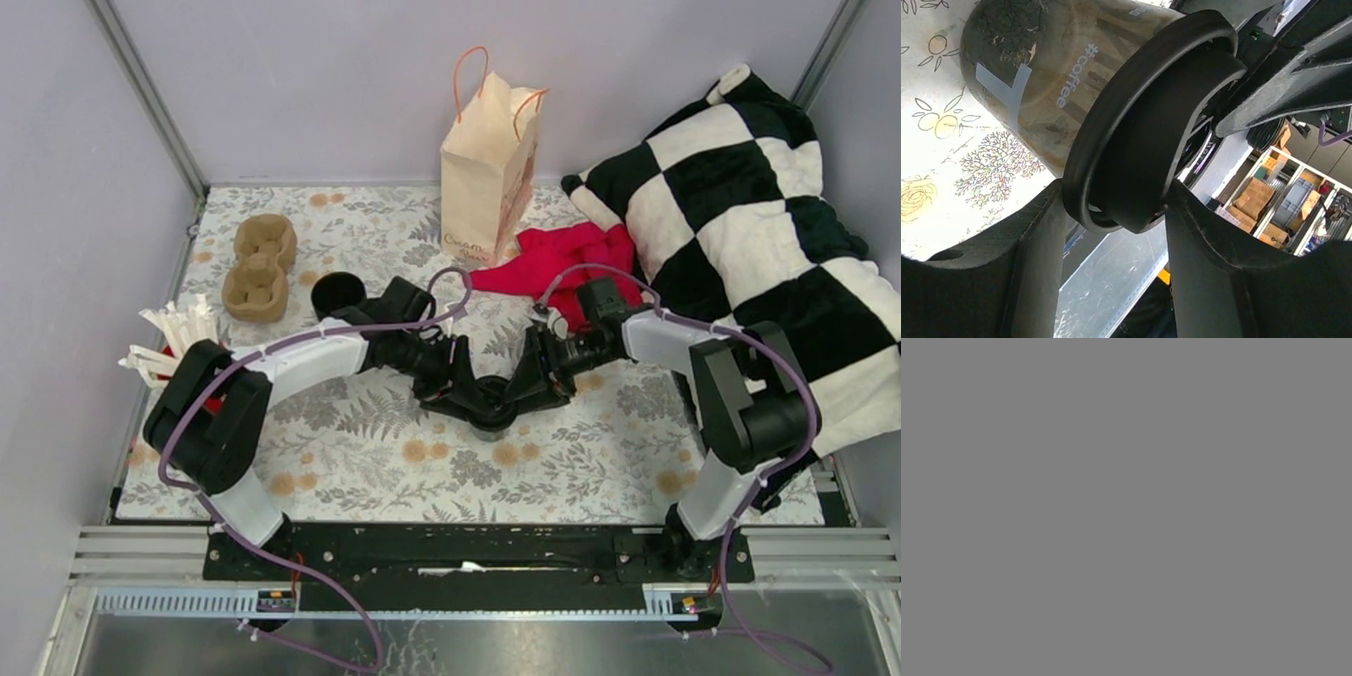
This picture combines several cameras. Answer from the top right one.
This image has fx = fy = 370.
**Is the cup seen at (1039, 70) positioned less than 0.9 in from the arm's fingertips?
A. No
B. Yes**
A.

